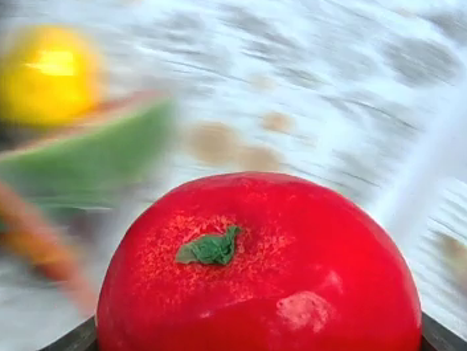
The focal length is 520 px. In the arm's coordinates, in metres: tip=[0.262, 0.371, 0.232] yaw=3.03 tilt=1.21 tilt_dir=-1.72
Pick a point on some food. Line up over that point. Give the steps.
Food: at (261, 311)
Going straight down, the gripper lands at: (264, 317)
Error right in the image ≈ -0.003 m
Error up in the image ≈ -0.009 m
Image right, in the arm's axes = (cos(yaw), sin(yaw)) = (cos(3.03), sin(3.03)) = (-0.994, 0.111)
Image up, in the arm's axes = (-sin(yaw), cos(yaw)) = (-0.111, -0.994)
Move = error right × image right + error up × image up = -0.003 × (-0.994, 0.111) + (-0.009) × (-0.111, -0.994) = (0.004, 0.009) m
Target = tip + move = (0.262, 0.371) + (0.004, 0.009) = (0.266, 0.380) m
Length of the move = √(0.004² + 0.009²) = 0.010 m
Already lined up (within 0.02 m)? 0.010 < 0.02, so yes
